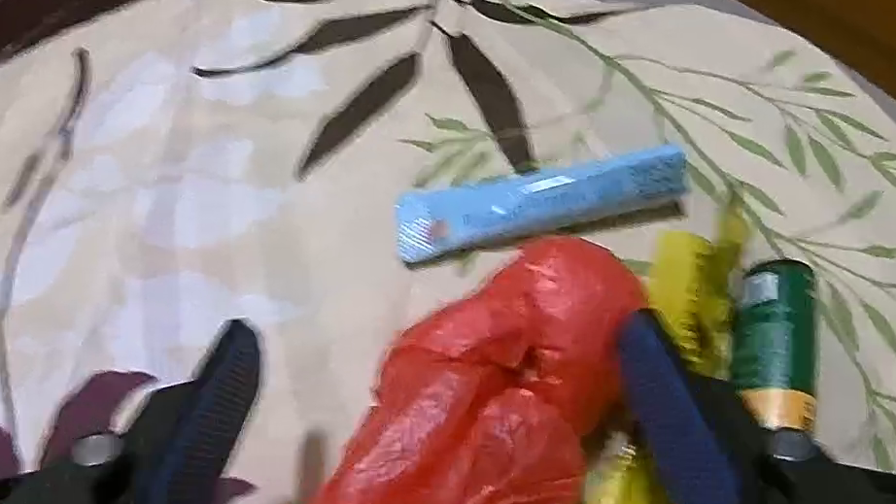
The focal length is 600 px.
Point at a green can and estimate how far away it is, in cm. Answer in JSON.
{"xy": [774, 326], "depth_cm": 12.5}
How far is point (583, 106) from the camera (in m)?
0.213
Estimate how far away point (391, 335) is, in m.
0.157
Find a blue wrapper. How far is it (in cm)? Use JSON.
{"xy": [439, 220], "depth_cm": 17.4}
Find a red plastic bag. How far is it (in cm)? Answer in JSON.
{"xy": [461, 466], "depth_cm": 9.6}
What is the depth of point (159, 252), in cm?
18.2
